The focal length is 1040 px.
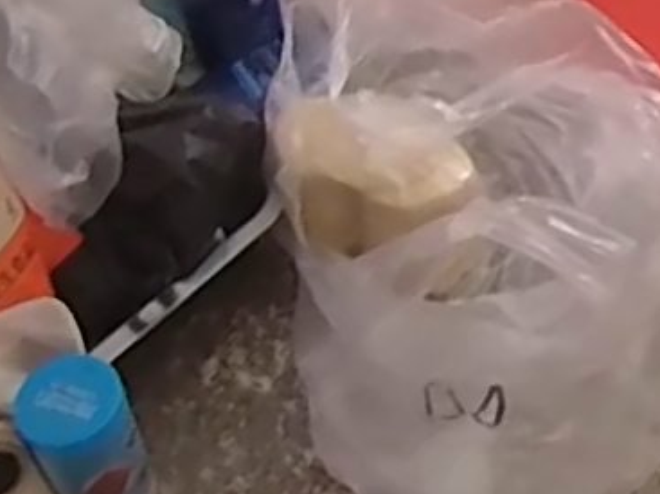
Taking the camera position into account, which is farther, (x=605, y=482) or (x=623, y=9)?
(x=623, y=9)

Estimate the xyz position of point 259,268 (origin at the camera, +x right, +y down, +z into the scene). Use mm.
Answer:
(-42, 13, 625)

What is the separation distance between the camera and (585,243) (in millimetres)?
418

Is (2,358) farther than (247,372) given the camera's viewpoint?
No

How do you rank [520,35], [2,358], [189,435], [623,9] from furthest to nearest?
1. [623,9]
2. [520,35]
3. [189,435]
4. [2,358]

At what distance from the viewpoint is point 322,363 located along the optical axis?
53.4 centimetres

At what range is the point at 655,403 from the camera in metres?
0.505

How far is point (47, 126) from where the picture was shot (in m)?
0.456

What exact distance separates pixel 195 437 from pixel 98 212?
133 millimetres

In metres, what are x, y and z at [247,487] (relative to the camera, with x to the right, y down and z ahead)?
(-0.043, 0.124, 0.539)

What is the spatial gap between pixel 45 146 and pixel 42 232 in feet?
0.298

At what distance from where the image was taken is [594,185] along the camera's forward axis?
2.064 ft

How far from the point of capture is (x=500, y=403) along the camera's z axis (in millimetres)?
489

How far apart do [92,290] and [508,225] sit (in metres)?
0.261

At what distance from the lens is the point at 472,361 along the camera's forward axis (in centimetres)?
47.4

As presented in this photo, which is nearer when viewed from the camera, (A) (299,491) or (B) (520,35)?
(A) (299,491)

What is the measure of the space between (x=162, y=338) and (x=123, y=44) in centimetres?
17.3

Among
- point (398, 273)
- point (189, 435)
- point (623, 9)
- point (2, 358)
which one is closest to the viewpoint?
point (398, 273)

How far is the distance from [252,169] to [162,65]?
9.2 centimetres

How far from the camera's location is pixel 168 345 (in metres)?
0.588

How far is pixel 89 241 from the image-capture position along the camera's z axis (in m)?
0.573

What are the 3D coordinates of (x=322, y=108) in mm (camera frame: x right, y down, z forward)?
(-4, -77, 577)

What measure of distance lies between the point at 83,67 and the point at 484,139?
0.275 meters
